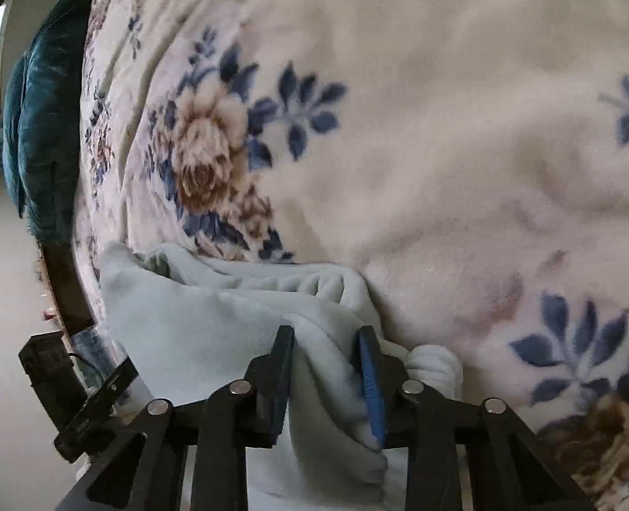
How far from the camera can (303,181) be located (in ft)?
0.487

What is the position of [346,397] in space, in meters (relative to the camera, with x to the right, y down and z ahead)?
(0.013, 0.060, 0.107)

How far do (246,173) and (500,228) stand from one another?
144 millimetres

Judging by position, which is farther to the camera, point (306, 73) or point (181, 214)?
point (181, 214)

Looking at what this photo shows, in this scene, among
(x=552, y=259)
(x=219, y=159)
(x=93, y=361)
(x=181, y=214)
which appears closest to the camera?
(x=552, y=259)

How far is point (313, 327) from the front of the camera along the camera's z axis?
115 mm

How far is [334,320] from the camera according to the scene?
0.383ft

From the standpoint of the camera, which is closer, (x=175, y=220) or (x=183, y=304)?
(x=183, y=304)

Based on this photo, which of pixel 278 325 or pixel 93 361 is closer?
pixel 278 325

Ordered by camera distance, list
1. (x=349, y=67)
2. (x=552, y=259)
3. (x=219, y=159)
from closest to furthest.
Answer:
(x=552, y=259), (x=349, y=67), (x=219, y=159)

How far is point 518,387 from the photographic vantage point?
0.369 ft

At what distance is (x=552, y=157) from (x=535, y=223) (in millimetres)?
31

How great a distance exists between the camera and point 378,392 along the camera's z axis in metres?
0.078

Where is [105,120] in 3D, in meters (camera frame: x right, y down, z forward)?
(-0.305, -0.196, 0.285)

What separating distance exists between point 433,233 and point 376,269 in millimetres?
36

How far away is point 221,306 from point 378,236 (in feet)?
0.283

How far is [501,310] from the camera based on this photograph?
0.111 metres

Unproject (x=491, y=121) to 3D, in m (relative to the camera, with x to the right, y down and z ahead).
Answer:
(0.074, -0.058, 0.091)

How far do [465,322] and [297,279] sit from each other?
9.3cm

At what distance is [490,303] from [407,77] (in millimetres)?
113

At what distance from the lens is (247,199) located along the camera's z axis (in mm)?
172

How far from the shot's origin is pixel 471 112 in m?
0.095

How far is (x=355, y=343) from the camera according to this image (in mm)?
117
